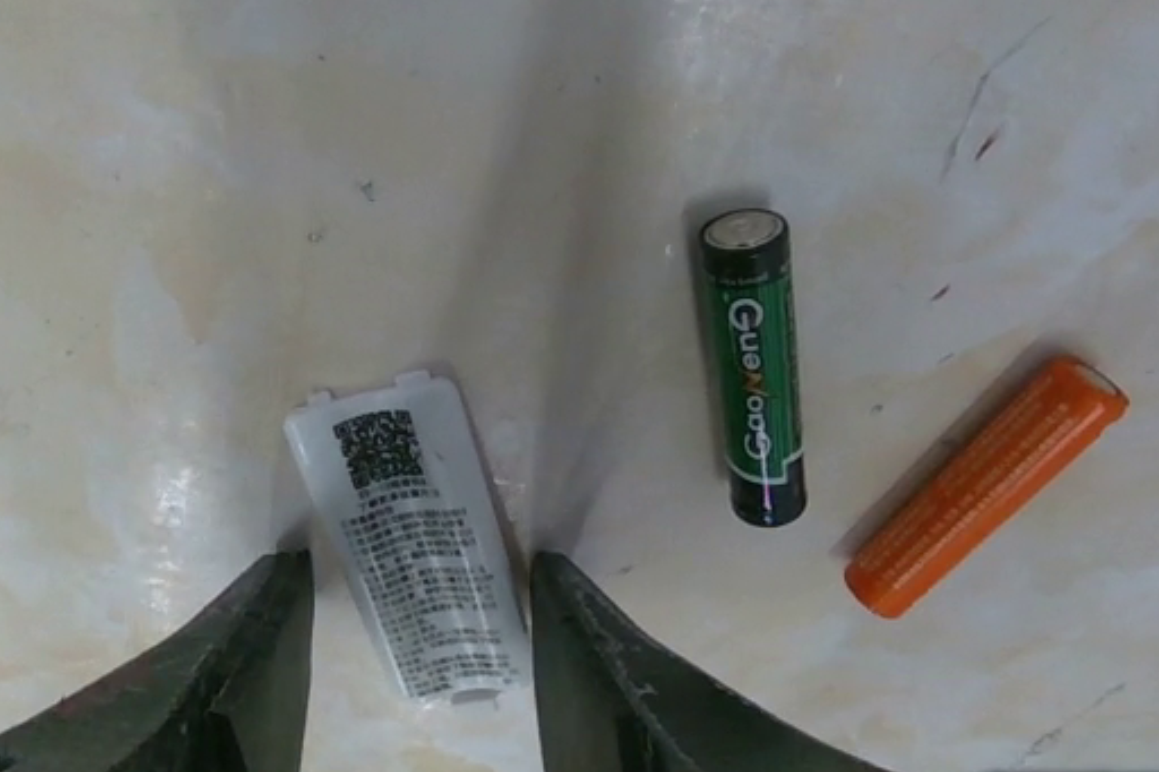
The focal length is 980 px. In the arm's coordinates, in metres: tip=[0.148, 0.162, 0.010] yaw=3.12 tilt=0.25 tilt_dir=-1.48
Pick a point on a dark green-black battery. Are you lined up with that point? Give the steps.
Dark green-black battery: pixel (741, 238)
Spot straight below the gripper: (413, 567)
Gap right in the picture: about 0.037 m
Gap up in the picture: about 0.058 m
Picture right, in the arm's axes = (cos(yaw), sin(yaw)) = (cos(3.12), sin(3.12)) = (-1.000, 0.022)
Picture up, in the arm's axes = (-sin(yaw), cos(yaw)) = (-0.022, -1.000)
Move = gap right * picture right + gap up * picture up = 0.037 * (-1.000, 0.022) + 0.058 * (-0.022, -1.000) = (-0.038, -0.057) m
Target = tip + move = (0.148, 0.162) + (-0.038, -0.057) = (0.110, 0.105) m
Distance to move = sqrt((-0.038)^2 + (-0.057)^2) = 0.069 m
Lined up (within 0.02 m)? 0.069 >= 0.02, so no
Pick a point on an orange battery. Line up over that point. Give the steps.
Orange battery: pixel (1069, 401)
Spot straight below the gripper: (413, 567)
Gap right in the picture: about 0.081 m
Gap up in the picture: about 0.037 m
Picture right, in the arm's axes = (cos(yaw), sin(yaw)) = (cos(3.12), sin(3.12)) = (-1.000, 0.022)
Picture up, in the arm's axes = (-sin(yaw), cos(yaw)) = (-0.022, -1.000)
Move = gap right * picture right + gap up * picture up = 0.081 * (-1.000, 0.022) + 0.037 * (-0.022, -1.000) = (-0.082, -0.035) m
Target = tip + move = (0.148, 0.162) + (-0.082, -0.035) = (0.066, 0.127) m
Distance to move = sqrt((-0.082)^2 + (-0.035)^2) = 0.089 m
Lined up before the move (within 0.02 m)? 0.089 >= 0.02, so no
